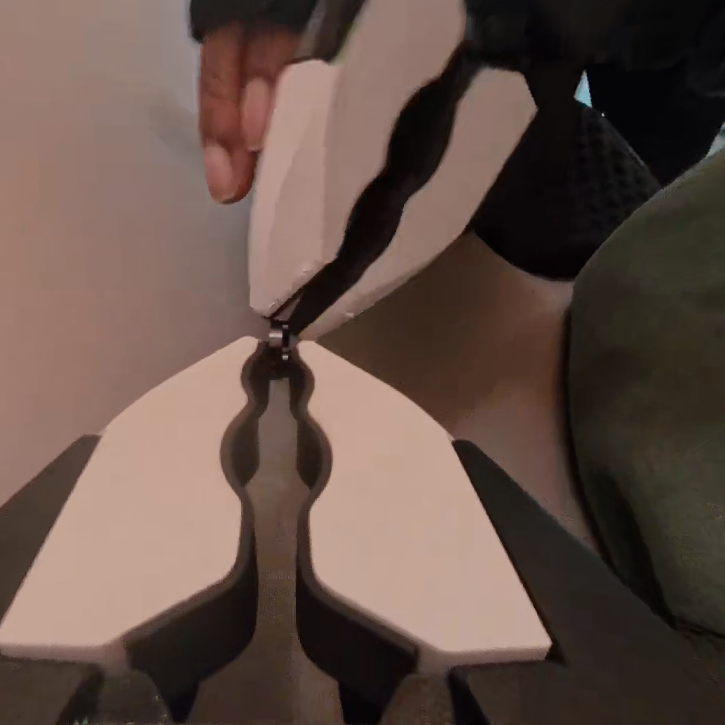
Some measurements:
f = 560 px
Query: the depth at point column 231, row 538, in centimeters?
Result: It's roughly 7.3 centimeters from the lens.
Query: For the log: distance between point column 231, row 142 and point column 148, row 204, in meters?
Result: It comes to 0.085 meters.
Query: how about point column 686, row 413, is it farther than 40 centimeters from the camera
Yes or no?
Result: No.
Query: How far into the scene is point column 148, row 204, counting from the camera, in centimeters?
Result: Maybe 22.1 centimeters.
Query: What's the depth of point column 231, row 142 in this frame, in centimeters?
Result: Its depth is about 15.3 centimeters.
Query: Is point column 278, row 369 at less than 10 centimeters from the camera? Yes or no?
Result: No.
